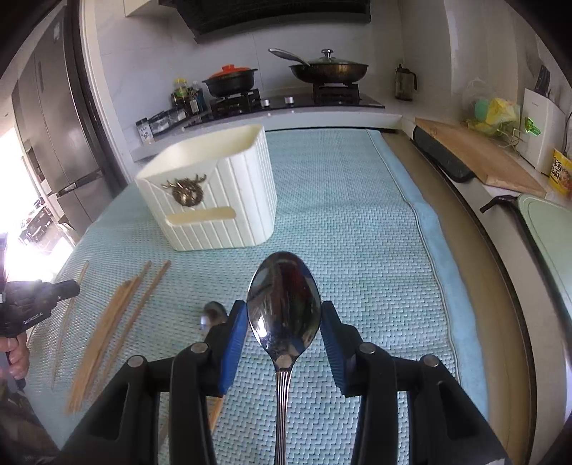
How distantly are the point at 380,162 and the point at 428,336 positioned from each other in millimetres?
371

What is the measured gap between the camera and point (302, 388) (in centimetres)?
15.9

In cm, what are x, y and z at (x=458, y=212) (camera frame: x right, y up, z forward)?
(29.7, 6.0, 27.9)

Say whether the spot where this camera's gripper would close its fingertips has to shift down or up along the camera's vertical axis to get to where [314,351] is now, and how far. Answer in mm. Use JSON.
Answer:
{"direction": "down", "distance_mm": 58}

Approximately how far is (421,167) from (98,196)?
4.419ft

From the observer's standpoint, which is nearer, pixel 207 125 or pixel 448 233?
pixel 448 233

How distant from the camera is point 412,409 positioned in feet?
0.16

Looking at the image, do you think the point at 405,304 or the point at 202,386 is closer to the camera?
the point at 202,386

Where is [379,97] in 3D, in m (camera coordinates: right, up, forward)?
(0.447, 0.694, 0.771)

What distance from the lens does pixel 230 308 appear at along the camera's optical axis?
224 millimetres

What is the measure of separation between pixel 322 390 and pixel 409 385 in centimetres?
11.7

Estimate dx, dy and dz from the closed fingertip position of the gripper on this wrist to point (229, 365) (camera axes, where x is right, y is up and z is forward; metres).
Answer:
(-0.021, -0.008, -0.057)

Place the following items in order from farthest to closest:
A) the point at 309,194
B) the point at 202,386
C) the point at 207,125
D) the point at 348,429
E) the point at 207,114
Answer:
the point at 207,114, the point at 207,125, the point at 309,194, the point at 348,429, the point at 202,386

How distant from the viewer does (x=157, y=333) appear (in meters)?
0.21

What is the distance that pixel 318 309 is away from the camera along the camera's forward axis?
0.11 meters

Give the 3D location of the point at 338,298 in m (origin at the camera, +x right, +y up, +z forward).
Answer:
(0.057, -0.052, 0.217)

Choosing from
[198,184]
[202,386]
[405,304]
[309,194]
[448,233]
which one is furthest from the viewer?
[309,194]

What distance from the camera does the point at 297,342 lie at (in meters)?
0.10

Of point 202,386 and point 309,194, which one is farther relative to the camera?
point 309,194

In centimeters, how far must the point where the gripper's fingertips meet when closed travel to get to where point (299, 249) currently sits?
14.7

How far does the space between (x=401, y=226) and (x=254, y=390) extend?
0.27 m

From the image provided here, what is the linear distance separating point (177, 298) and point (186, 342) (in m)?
0.06

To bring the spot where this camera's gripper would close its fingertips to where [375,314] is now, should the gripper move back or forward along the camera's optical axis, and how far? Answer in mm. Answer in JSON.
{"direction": "forward", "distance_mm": 67}

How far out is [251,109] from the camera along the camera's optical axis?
0.71m

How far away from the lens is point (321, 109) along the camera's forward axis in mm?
588

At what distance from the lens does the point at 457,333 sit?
0.16 meters

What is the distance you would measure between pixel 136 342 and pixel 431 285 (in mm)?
348
